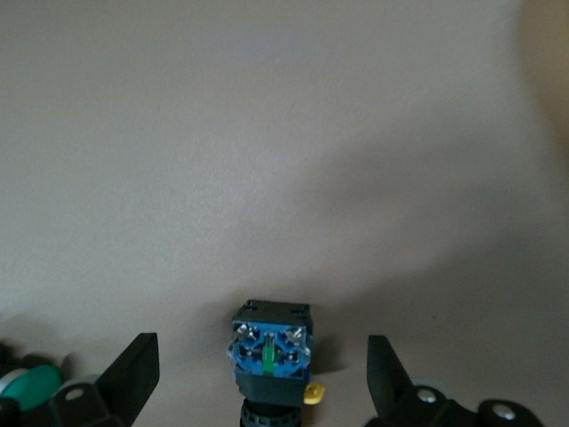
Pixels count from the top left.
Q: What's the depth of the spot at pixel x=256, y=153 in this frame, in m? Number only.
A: 0.178
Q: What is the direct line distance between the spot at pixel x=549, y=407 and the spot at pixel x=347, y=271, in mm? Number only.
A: 113
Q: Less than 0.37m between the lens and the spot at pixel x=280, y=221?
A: Yes.
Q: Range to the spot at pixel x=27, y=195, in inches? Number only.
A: 8.0
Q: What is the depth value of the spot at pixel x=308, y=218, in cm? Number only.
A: 17.6
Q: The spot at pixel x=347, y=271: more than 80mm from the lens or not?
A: Yes.
